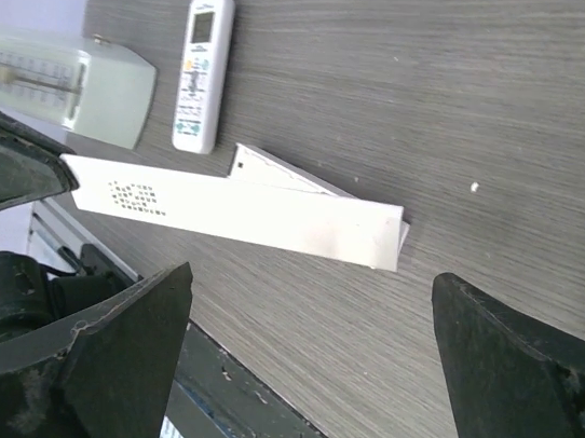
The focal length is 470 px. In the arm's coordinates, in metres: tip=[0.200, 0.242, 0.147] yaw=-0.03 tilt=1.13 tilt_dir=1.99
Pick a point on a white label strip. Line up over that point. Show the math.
White label strip: at (337, 228)
Going straight down, the gripper lands at: (375, 277)
Gap right in the image: about -0.009 m
Gap up in the image: about 0.019 m
Image right, in the arm's axes = (cos(yaw), sin(yaw)) = (cos(-0.03), sin(-0.03)) = (1.000, -0.030)
Image up, in the arm's axes = (-sin(yaw), cos(yaw)) = (0.030, 1.000)
Move = gap right * image right + gap up * image up = -0.009 * (1.000, -0.030) + 0.019 * (0.030, 1.000) = (-0.008, 0.019) m
New position = tip + move = (0.200, 0.242) + (-0.008, 0.019) = (0.192, 0.261) m
Length of the move = sqrt((-0.008)^2 + 0.019^2) = 0.021 m
Lined up to begin with (within 0.02 m)? 0.021 >= 0.02, so no
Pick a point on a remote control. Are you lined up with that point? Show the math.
Remote control: at (209, 25)
Going straight down, the gripper lands at: (375, 277)
Gap right in the image: about -0.215 m
Gap up in the image: about 0.199 m
Image right, in the arm's axes = (cos(yaw), sin(yaw)) = (cos(-0.03), sin(-0.03)) = (1.000, -0.030)
Image up, in the arm's axes = (-sin(yaw), cos(yaw)) = (0.030, 1.000)
Move = gap right * image right + gap up * image up = -0.215 * (1.000, -0.030) + 0.199 * (0.030, 1.000) = (-0.209, 0.205) m
New position = tip + move = (0.200, 0.242) + (-0.209, 0.205) = (-0.009, 0.447) m
Length of the move = sqrt((-0.209)^2 + 0.205^2) = 0.293 m
Lined up (within 0.02 m)? 0.293 >= 0.02, so no
